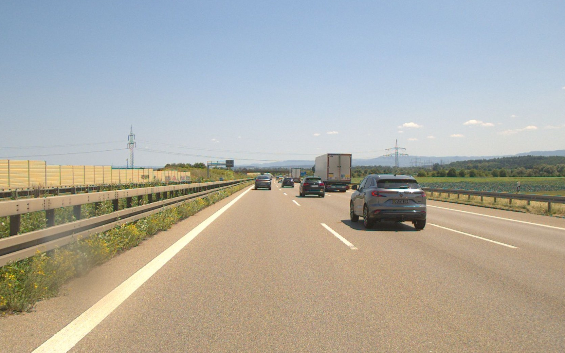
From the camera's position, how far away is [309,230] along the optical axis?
1601 cm

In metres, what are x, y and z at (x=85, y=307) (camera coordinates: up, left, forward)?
(-1.46, 2.30, 6.39)

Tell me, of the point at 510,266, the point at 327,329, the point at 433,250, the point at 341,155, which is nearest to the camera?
the point at 327,329

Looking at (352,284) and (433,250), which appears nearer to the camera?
(352,284)

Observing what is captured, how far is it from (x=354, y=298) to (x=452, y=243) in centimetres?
697

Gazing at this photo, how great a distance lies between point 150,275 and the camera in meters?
8.48

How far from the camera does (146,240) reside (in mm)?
13013

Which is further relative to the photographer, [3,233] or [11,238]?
[3,233]

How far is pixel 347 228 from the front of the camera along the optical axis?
1683 centimetres

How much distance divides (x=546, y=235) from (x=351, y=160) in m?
42.2

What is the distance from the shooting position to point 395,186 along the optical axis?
583 inches

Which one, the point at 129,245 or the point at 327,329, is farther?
the point at 129,245

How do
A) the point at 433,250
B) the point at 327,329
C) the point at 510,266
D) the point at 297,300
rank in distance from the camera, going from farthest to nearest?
the point at 433,250, the point at 510,266, the point at 297,300, the point at 327,329

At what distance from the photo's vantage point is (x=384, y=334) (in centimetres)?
545

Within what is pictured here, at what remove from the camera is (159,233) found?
47.1 ft

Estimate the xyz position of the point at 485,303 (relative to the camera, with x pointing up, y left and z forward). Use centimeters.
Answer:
(-152, -255, 691)

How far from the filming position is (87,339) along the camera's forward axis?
17.1 feet

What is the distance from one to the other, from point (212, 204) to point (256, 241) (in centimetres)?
1647

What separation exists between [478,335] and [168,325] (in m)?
3.14

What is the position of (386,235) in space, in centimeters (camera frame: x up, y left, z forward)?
(-152, -283, 1494)

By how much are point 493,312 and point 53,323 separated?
4.87m

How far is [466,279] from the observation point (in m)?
8.60

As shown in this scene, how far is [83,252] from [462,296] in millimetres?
5629
